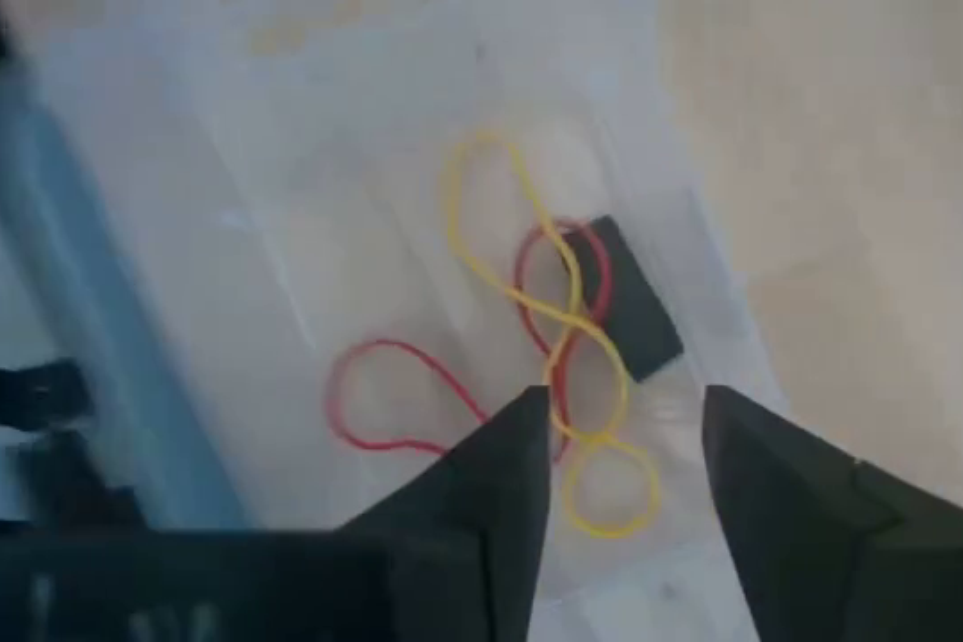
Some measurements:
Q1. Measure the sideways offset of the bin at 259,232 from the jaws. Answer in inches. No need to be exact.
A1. Left 4 inches.

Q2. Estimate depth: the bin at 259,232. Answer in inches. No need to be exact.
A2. About 8 inches.

